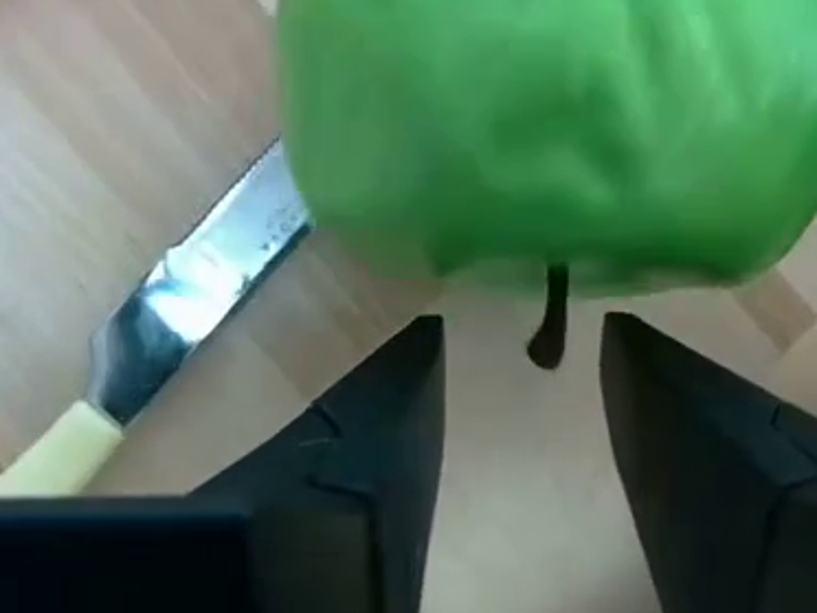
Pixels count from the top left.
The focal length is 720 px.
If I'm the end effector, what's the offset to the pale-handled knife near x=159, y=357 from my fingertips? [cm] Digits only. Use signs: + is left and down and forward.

6.6, 1.0, 1.6

